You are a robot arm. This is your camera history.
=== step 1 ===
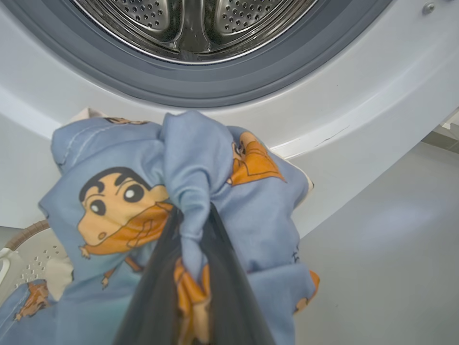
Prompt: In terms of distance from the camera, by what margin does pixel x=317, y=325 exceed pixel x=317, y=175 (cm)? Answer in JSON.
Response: {"answer_cm": 14.4}

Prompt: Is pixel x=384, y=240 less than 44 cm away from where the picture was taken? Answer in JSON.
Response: {"answer": false}

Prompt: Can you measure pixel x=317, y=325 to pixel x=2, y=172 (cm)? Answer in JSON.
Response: {"answer_cm": 55.0}

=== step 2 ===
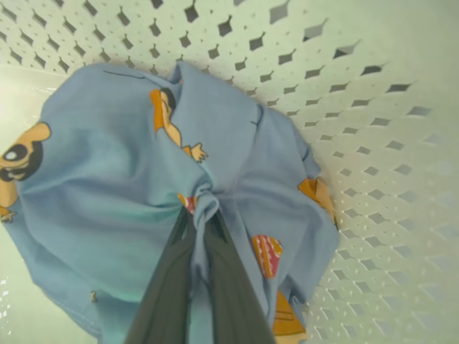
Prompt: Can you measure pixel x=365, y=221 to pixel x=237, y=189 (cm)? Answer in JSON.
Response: {"answer_cm": 6.4}

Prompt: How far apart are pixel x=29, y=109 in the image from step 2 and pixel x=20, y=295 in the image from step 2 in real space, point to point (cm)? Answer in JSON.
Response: {"answer_cm": 12.2}

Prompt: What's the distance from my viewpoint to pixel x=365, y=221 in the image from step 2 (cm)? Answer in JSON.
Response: {"answer_cm": 11.9}

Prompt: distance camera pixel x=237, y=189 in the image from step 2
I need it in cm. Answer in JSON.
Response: {"answer_cm": 11.2}

